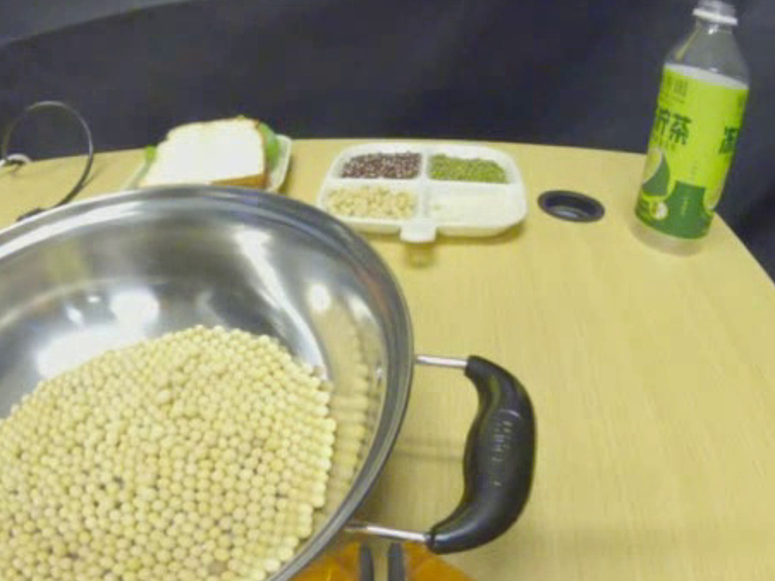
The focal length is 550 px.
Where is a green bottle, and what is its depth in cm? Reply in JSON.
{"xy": [707, 71], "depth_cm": 25.9}
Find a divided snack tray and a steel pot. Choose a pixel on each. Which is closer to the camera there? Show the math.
Divided snack tray: pixel (456, 208), depth ≈ 38.9 cm
Steel pot: pixel (134, 265), depth ≈ 27.5 cm
Comparison: 27.5 < 38.9
Answer: steel pot
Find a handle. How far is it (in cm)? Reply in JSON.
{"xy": [478, 523], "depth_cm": 14.0}
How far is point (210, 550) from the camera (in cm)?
18.2
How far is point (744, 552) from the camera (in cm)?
17.6
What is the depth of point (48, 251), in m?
0.263
